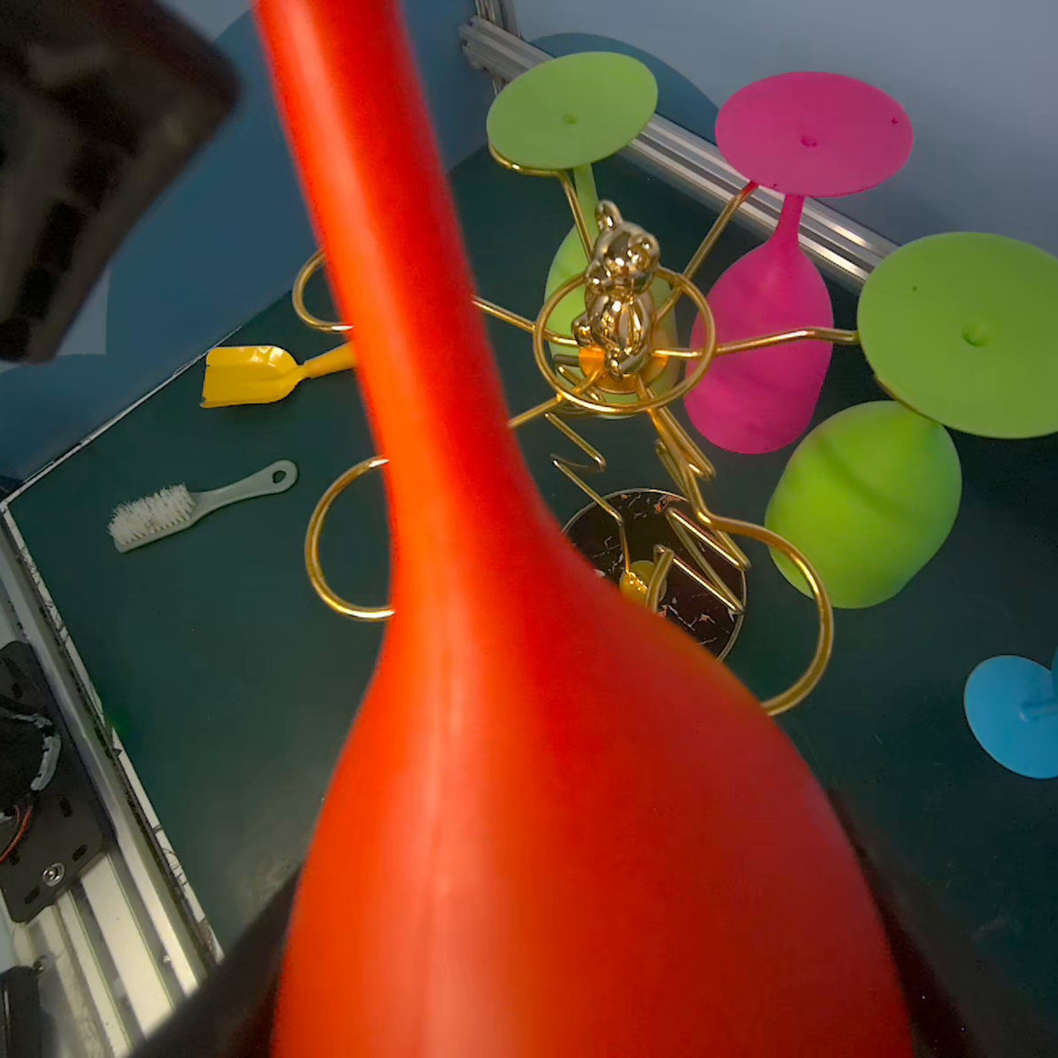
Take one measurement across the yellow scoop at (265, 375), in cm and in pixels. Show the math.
Actual size ≈ 12.4 cm
Opposite edges: (204, 377), (330, 373)
Apparent size = √((330 − 204)² + (377 − 373)²) = 126 px
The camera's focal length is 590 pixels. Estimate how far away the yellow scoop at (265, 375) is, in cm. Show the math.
Depth = focal length × actual size ÷ apparent size = 590 × 12.4 ÷ 126 = 58.1 cm
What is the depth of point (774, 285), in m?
0.30
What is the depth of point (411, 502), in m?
0.06
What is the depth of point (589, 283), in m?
0.20
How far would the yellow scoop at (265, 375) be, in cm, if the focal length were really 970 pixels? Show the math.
Depth = focal length × actual size ÷ apparent size = 970 × 12.4 ÷ 126 = 95.5 cm
